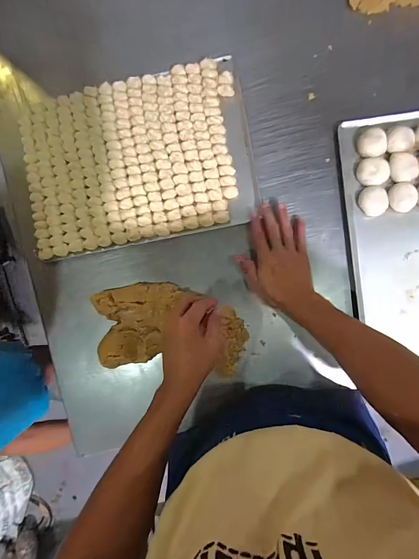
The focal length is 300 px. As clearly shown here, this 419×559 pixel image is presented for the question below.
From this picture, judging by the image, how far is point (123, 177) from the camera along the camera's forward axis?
0.620 metres

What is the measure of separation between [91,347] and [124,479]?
1.080ft

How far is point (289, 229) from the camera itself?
54.8cm

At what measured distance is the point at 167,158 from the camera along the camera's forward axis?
61.2cm

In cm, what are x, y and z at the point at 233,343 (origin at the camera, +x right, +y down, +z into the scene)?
(4.5, 11.8, 56.2)

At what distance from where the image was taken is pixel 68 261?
0.637m

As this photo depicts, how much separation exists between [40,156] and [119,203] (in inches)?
8.14

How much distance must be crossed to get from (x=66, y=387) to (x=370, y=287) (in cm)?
62.6

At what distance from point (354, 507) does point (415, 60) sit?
2.527 feet

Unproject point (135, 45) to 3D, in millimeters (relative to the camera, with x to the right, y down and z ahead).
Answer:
(-150, -474, 616)

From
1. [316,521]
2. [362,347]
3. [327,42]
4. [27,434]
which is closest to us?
[316,521]

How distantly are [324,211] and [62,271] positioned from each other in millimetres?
546

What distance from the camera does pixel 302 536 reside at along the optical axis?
0.248 metres

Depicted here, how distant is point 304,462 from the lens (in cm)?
33.5

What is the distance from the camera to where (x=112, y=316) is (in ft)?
1.957

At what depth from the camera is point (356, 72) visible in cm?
62.1

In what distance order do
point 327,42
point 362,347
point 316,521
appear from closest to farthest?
point 316,521
point 362,347
point 327,42

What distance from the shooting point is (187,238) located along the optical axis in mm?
620

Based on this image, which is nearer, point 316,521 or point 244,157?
point 316,521

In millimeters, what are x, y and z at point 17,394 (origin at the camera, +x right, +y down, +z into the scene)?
(-454, 271, 719)

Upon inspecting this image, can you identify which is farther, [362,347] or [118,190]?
[118,190]

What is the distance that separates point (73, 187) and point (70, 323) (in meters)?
0.282

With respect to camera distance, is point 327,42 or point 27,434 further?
point 27,434
